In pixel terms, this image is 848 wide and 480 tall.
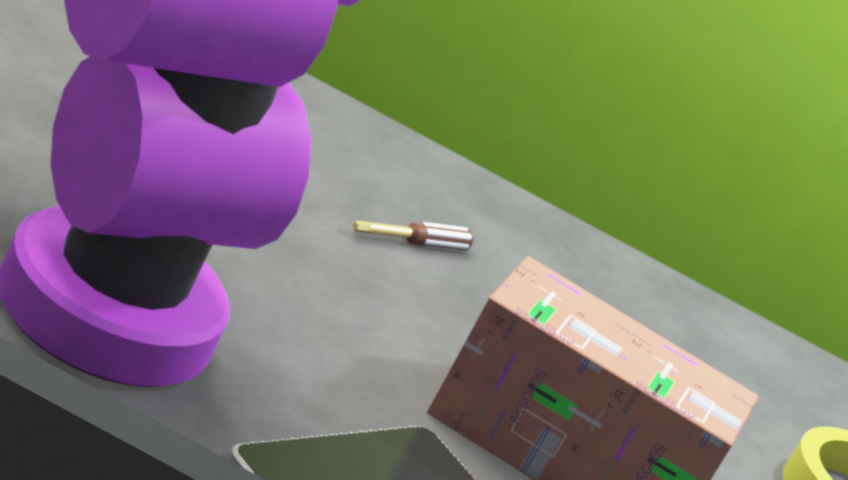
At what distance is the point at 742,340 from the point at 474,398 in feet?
1.11

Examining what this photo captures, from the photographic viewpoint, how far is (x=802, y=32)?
1.81m

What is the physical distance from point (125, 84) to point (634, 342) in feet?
1.12

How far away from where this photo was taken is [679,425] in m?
1.31

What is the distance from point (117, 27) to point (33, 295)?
17.7cm

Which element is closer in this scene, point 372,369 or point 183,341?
point 183,341

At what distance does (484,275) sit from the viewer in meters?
1.54

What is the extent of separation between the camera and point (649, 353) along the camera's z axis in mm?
1353

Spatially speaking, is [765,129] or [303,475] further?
[765,129]

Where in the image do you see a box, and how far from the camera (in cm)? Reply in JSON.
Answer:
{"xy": [585, 389], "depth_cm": 132.4}

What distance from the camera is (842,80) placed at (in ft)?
5.98

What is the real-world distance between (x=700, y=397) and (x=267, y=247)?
286mm

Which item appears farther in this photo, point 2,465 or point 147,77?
point 147,77

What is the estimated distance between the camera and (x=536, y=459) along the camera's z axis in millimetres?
1348

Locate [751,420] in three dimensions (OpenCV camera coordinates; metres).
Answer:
(0.212, 0.117, 1.533)

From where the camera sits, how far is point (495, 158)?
6.267 ft

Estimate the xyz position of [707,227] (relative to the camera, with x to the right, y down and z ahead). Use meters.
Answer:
(0.226, -0.010, 1.892)

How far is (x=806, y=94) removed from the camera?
6.012 ft
